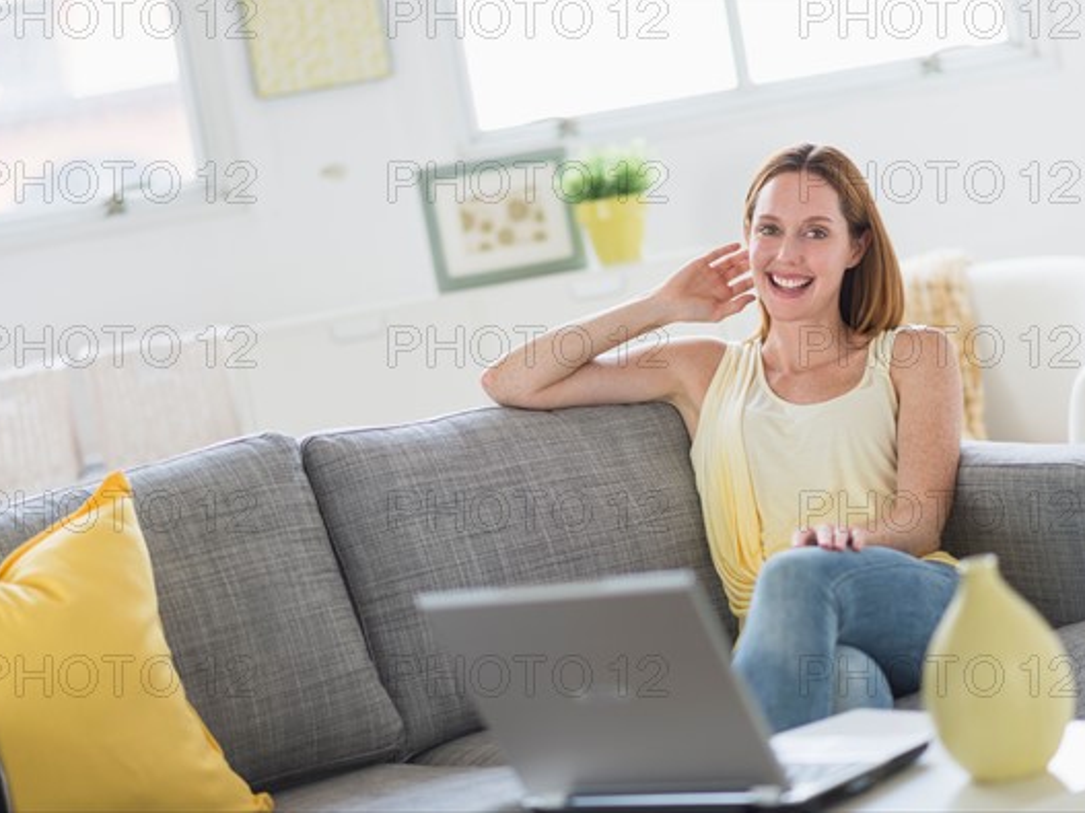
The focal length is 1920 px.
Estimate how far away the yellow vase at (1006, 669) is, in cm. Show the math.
Endpoints: (991, 554), (991, 784)
True size ≈ 20.5 cm
Size in the image = 784 - 554 = 230 px
Depth = focal length · true size / size in the image = 1920 · 20.5 / 230 = 171.1 cm
